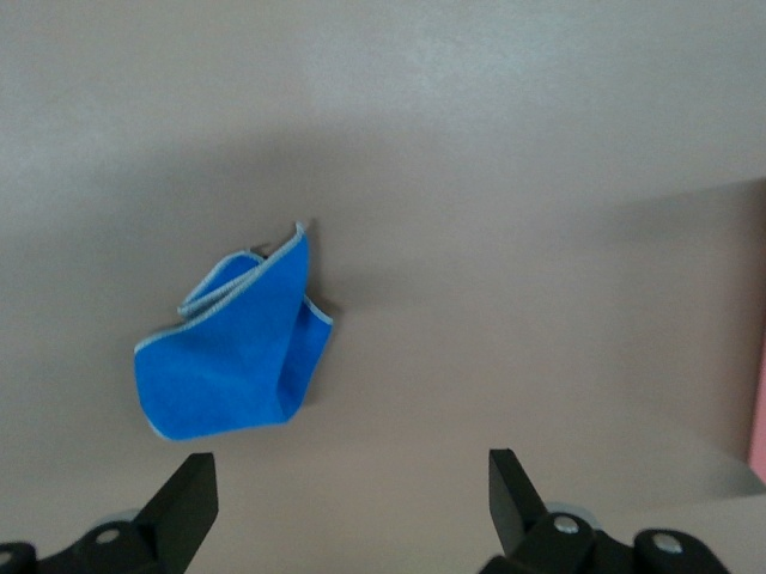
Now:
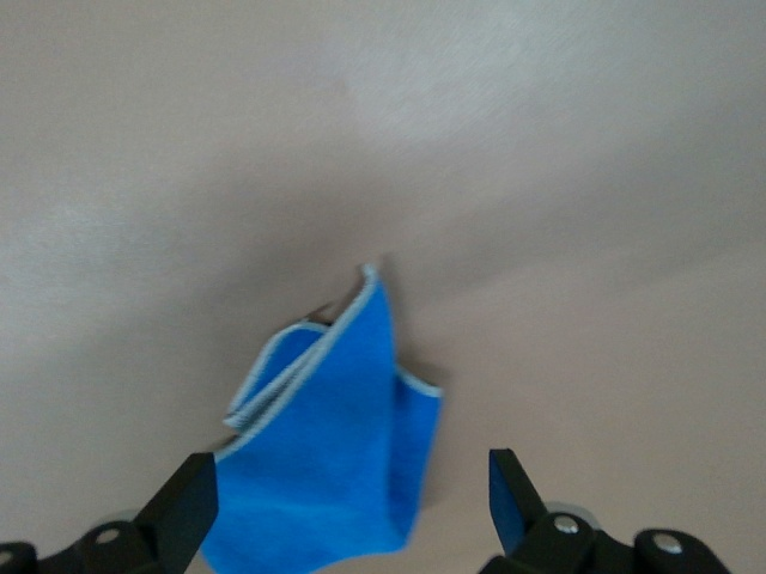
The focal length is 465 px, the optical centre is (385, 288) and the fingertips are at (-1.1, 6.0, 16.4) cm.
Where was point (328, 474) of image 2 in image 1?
[242, 358]
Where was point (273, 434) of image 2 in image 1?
[209, 325]
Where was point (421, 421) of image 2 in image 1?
[316, 338]
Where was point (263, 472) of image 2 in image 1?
[197, 349]
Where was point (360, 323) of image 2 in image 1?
[286, 261]
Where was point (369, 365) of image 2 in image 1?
[286, 290]
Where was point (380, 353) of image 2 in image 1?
[295, 284]
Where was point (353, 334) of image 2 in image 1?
[279, 267]
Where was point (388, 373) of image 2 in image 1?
[299, 299]
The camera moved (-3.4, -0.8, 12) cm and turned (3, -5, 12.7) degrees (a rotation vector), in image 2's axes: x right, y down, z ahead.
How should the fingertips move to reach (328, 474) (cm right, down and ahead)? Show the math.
Match in image 1: (242, 358)
Lens distortion: small
Without the rotation = (242, 358) rotated by (-3, 5, -12.7) degrees = (305, 406)
Parallax in y = 406 - 474 = -68 px
Pixels from centre = 406 - 288 = 118 px
Depth = (focal length * move down - pixels from centre * move ahead) / parallax = (465 * (-0.8) - 118 * 12) / (-68) = (-372 - 1416) / (-68) = -1788 / (-68) = 26.3 cm
Right of the camera = (x - centre x) * depth / focal length = (328 - 385) * 26.3 / 465 = -3.2 cm
Down from the camera = (y - centre y) * depth / focal length = (474 - 288) * 26.3 / 465 = 10.5 cm
Offset = (right, down, depth) - fingertips = (-3.2, 10.5, 26.3) - (-1.1, 6.0, 16.4) = (-2.1, 4.5, 9.9) cm
Between the fingers? no
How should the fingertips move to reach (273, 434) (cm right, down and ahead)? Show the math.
Match in image 1: (209, 325)
Lens distortion: small
Without the rotation = (209, 325) rotated by (-3, 5, -12.7) degrees = (267, 381)
Parallax in y = 381 - 434 = -53 px
Pixels from centre = 381 - 288 = 93 px
Depth = (focal length * move down - pixels from centre * move ahead) / parallax = (465 * (-0.8) - 93 * 12) / (-53) = (-372 - 1116) / (-53) = -1488 / (-53) = 28.1 cm
Right of the camera = (x - centre x) * depth / focal length = (273 - 385) * 28.1 / 465 = -6.8 cm
Down from the camera = (y - centre y) * depth / focal length = (434 - 288) * 28.1 / 465 = 8.8 cm
Offset = (right, down, depth) - fingertips = (-6.8, 8.8, 28.1) - (-1.1, 6.0, 16.4) = (-5.7, 2.8, 11.7) cm
Between the fingers? no
